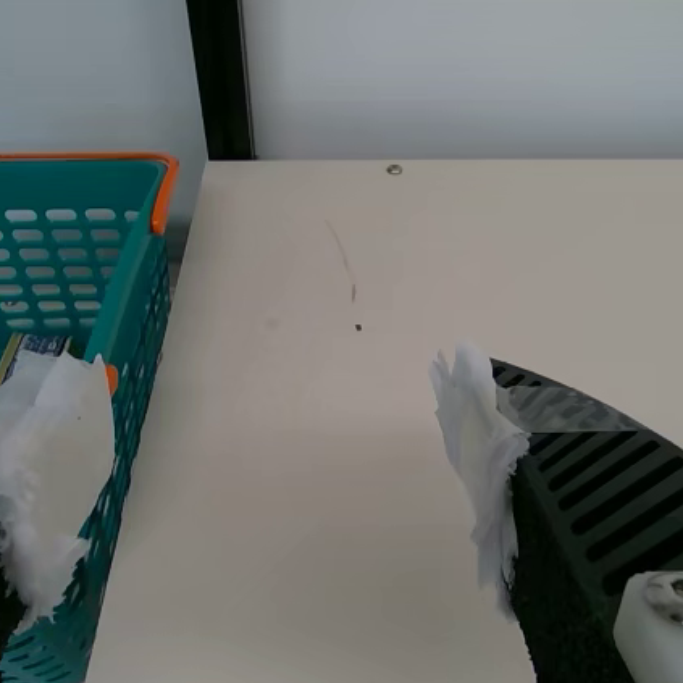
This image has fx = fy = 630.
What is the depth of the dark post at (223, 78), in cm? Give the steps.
Actual size ≈ 4.2 cm
Opposite edges: (198, 81), (246, 77)
Size in pixels = √((246 - 198)² + (81 - 77)²) = 48 px
Depth = focal length × actual size / size in pixels = 630 × 4.2 / 48 = 55.1 cm
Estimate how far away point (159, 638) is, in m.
0.291
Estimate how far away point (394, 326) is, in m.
0.427
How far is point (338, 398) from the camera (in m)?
0.386
